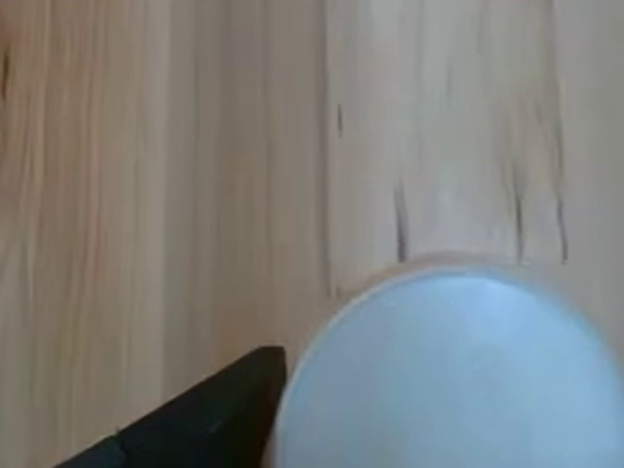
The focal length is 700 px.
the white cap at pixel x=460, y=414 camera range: 3 in
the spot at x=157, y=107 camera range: 6 in
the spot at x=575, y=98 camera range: 6 in
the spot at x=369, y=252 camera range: 6 in
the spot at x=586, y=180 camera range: 6 in
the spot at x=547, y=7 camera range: 7 in
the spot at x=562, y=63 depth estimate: 6 in
